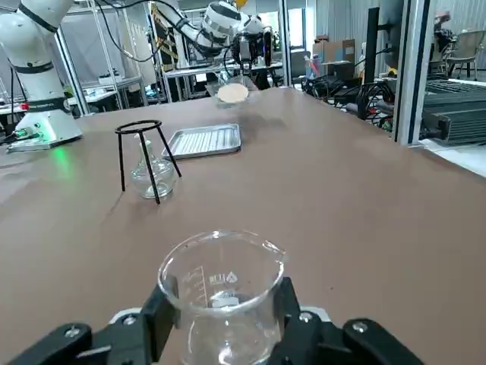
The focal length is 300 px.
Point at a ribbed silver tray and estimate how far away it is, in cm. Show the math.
Pixel: (215, 140)
Edges: (168, 145), (240, 137)
Span in the image = √((240 − 168)² + (145 − 137)²) = 72 px
Real span ≈ 19.6 cm
Distance from the camera = focal length × real span / span in the image = 300 × 19.6 / 72 = 81.7 cm
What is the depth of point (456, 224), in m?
0.359
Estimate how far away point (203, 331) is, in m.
0.147
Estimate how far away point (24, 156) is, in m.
0.929
